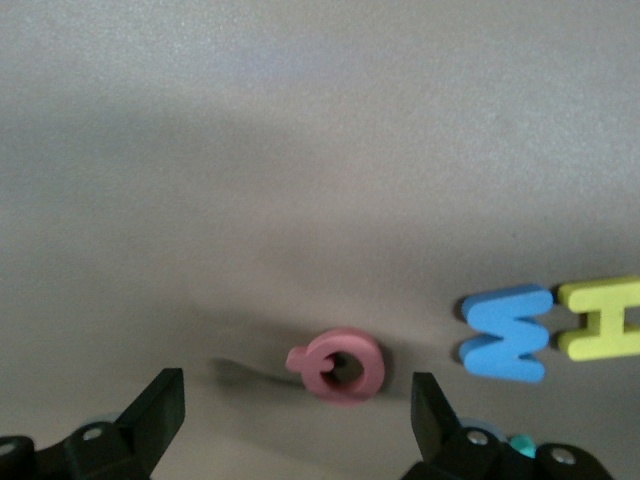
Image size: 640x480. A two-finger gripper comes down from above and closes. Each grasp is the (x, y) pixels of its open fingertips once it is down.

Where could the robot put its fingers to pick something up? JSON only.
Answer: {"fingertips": [[261, 365], [410, 364]]}

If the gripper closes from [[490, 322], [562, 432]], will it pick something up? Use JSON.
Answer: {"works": false, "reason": "finger_hits_object"}

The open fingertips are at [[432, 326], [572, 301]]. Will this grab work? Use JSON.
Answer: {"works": false, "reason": "blocked"}

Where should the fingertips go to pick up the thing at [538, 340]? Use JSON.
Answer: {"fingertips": [[497, 410], [510, 240]]}

